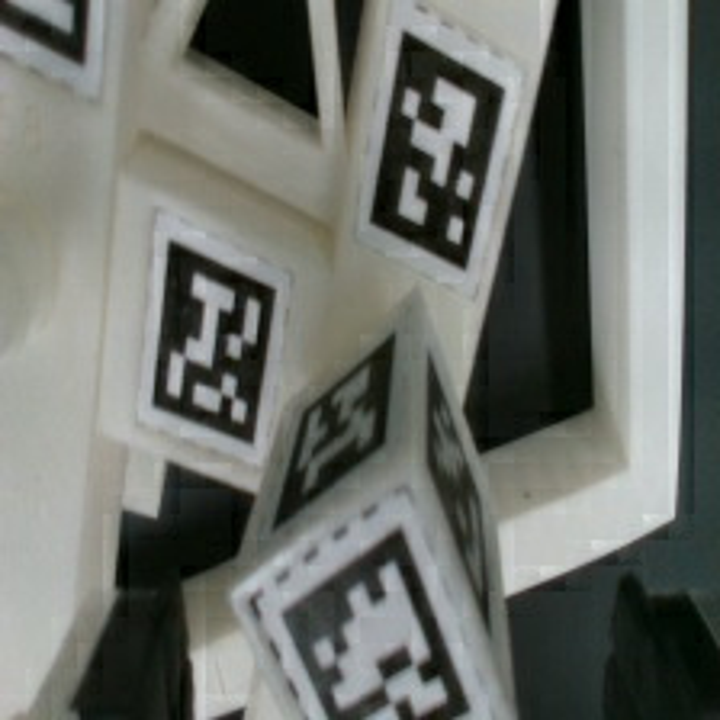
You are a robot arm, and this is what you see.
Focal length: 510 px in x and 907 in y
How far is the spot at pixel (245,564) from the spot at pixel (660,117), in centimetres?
around 16.0 cm
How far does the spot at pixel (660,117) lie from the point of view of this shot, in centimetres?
around 16.7 cm
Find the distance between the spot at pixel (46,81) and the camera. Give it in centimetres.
around 8.9 cm
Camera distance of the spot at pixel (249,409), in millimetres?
around 103 mm
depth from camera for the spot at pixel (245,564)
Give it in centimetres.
around 7.1 cm
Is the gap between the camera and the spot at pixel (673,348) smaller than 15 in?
yes
